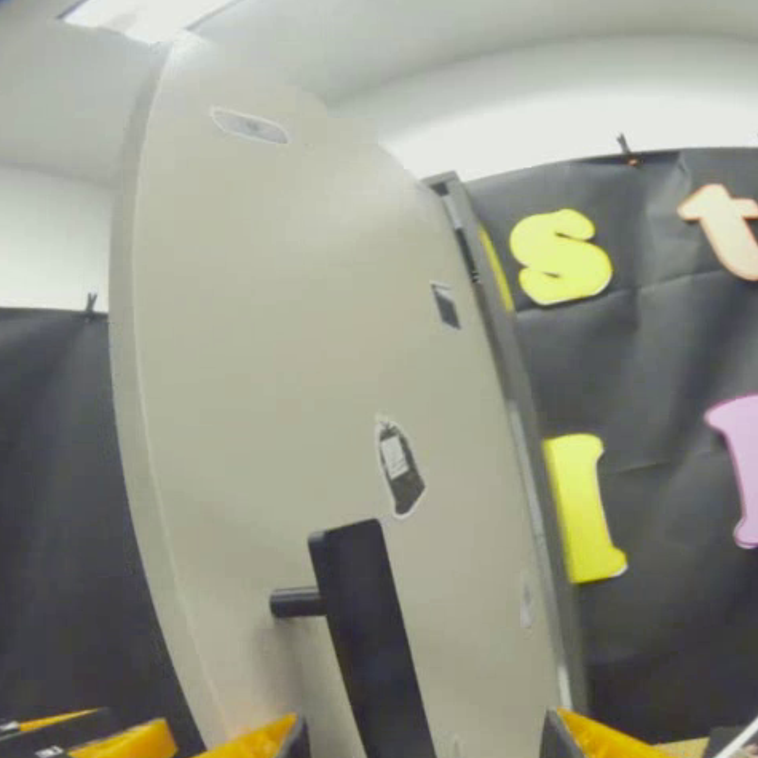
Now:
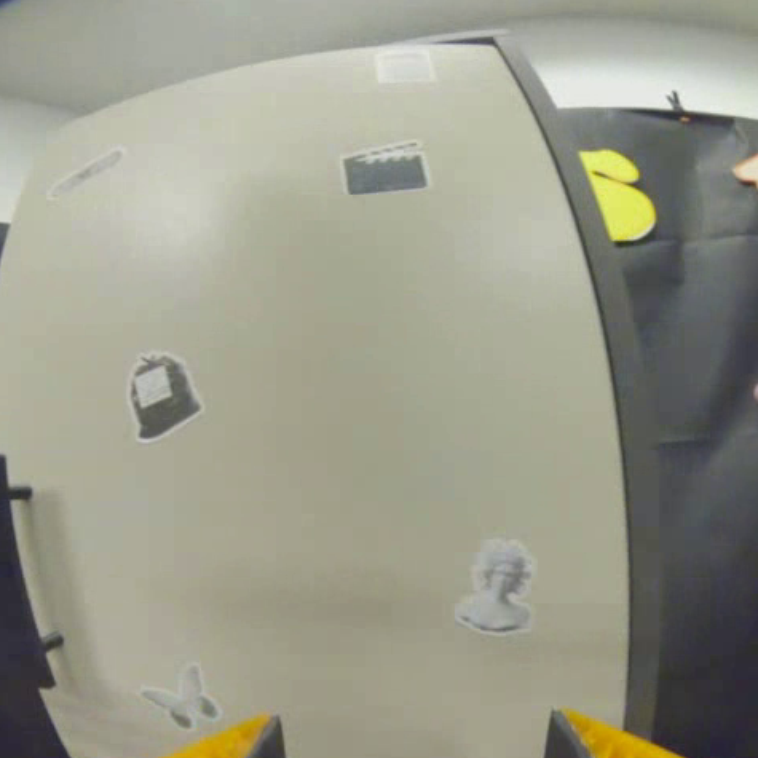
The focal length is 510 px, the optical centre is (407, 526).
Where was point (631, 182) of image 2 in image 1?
[587, 238]
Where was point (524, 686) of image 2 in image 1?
[519, 687]
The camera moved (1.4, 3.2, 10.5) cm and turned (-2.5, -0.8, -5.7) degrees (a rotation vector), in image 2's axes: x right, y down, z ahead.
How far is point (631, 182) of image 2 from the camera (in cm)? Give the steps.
In image 1: (587, 238)
Lens distortion: too large to triangulate
Depth ≈ 56.6 cm
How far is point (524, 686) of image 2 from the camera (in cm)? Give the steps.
In image 1: (519, 687)
Lens distortion: too large to triangulate
Depth ≈ 21.0 cm
